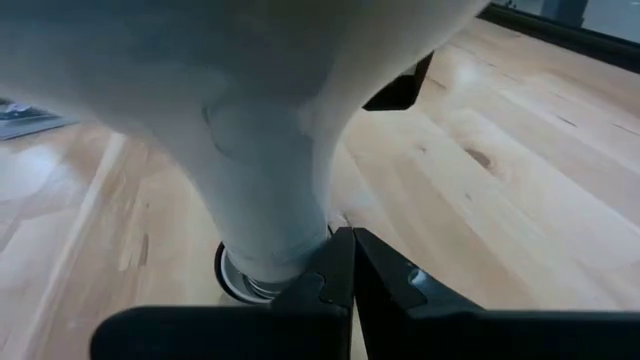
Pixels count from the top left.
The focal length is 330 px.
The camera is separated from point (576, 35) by 38.0 centimetres.
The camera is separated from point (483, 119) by 28.8 centimetres.
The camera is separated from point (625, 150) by 23.7 centimetres.
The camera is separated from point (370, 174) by 24.8 centimetres.
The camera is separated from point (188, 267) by 19.9 centimetres.
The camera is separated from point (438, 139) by 27.2 centimetres.
